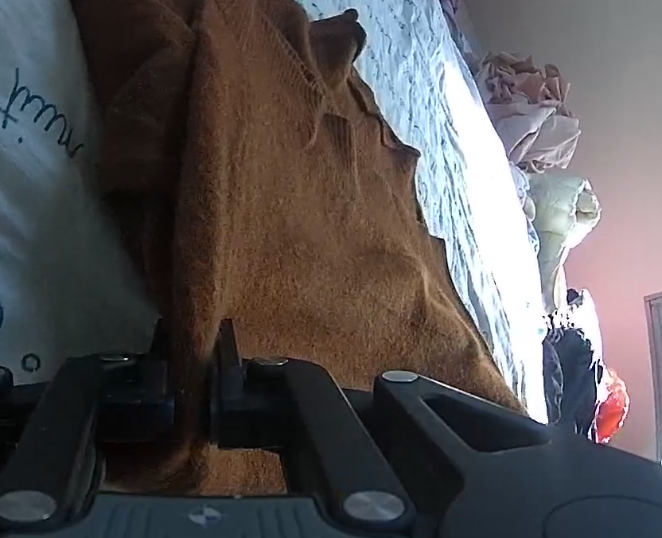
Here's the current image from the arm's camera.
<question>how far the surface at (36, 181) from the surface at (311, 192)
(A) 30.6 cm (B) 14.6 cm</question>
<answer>B</answer>
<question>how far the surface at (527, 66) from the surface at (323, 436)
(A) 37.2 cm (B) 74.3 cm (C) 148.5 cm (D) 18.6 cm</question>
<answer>C</answer>
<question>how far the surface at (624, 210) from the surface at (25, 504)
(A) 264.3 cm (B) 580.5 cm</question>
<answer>A</answer>
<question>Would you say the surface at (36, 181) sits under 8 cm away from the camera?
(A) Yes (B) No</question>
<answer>B</answer>
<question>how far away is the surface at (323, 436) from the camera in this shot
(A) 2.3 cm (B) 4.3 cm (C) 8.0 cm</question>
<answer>C</answer>
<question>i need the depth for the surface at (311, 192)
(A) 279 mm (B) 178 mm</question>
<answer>A</answer>
